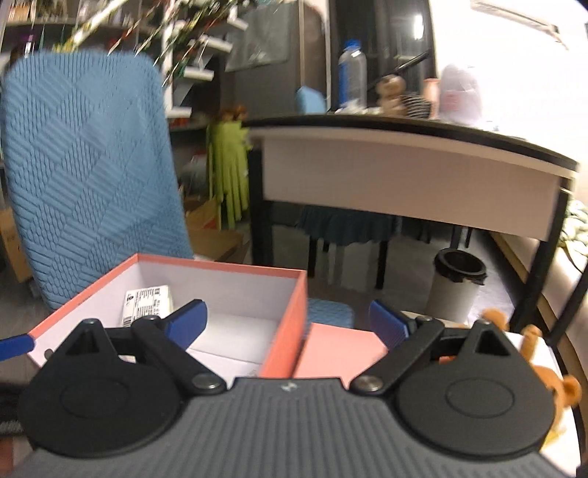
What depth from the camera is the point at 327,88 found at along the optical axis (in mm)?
1990

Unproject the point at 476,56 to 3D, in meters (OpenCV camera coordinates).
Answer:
(1.557, -1.505, 1.481)

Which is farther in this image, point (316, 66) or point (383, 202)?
point (316, 66)

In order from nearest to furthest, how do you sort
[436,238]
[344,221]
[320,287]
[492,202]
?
1. [492,202]
2. [344,221]
3. [320,287]
4. [436,238]

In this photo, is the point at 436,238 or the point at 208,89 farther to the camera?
the point at 208,89

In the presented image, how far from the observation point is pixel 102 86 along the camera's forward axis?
0.352 meters

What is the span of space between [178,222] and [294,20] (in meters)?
1.736

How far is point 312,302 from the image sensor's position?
0.525 metres

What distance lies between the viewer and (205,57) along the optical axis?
1385 millimetres

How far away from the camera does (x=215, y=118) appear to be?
1705 mm

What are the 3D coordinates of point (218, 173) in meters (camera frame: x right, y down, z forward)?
(-0.465, -0.434, 1.759)

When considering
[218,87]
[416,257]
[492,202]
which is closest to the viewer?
[492,202]

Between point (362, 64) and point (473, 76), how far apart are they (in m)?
0.291

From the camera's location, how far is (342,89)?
0.619 meters

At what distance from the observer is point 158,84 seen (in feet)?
1.537

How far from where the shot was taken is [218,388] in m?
0.054

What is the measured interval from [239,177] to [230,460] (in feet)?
6.115

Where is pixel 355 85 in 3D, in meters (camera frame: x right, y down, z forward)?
(0.169, -0.387, 0.600)

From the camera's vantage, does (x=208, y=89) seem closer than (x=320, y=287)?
No

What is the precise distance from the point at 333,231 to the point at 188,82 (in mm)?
1203

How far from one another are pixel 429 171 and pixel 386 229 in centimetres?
71.2

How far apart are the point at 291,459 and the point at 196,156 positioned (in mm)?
2730

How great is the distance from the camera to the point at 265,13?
1.488 meters
